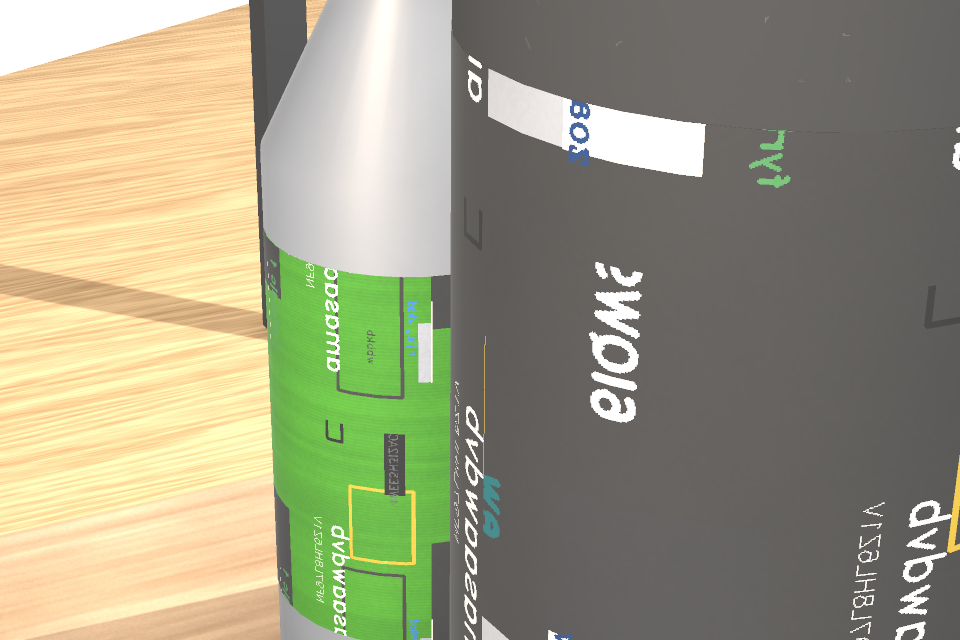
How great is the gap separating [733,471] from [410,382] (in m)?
0.118

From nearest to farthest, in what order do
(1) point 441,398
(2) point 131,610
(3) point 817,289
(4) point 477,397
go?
1. (3) point 817,289
2. (4) point 477,397
3. (1) point 441,398
4. (2) point 131,610

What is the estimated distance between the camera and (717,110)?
0.212 m

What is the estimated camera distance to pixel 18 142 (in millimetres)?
3352

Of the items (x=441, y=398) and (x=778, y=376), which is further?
(x=441, y=398)

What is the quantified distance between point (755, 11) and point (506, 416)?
6.8 cm

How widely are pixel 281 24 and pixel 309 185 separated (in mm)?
2130

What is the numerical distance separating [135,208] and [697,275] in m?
2.904

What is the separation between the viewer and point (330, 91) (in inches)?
12.93

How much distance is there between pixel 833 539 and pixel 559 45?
70 mm

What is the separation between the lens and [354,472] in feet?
1.143

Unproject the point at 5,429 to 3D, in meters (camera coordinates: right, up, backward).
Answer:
(-0.598, -0.138, -2.350)

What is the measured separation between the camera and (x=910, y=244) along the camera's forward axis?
0.217 metres

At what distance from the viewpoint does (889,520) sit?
0.764 feet

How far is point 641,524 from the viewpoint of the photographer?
9.31 inches

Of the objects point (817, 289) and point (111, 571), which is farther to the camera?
point (111, 571)

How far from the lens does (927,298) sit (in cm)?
22.1

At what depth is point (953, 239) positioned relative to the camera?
219mm

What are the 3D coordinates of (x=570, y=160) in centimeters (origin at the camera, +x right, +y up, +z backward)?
(1.1, 1.9, -22.3)

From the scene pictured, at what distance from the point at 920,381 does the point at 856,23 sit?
0.152ft

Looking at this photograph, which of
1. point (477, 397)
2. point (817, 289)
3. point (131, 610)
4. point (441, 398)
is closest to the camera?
point (817, 289)

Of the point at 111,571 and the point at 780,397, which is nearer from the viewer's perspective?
the point at 780,397

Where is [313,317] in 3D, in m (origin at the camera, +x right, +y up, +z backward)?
(-0.030, 0.000, -0.340)
